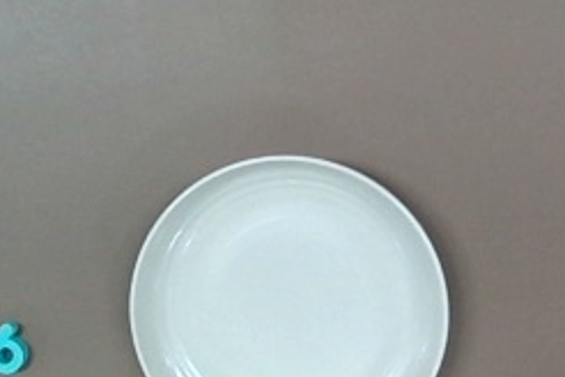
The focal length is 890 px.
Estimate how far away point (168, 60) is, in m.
0.556
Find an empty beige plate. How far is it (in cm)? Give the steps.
Position in the image: (288, 311)
Edge pixels: (129, 312), (449, 312)
Apparent size = 449 - 129 = 320 px
Real size ≈ 19.9 cm
Distance = focal length * real size / apparent size = 890 * 19.9 / 320 = 55.3 cm
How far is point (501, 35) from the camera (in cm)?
54.7
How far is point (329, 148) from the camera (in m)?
0.560
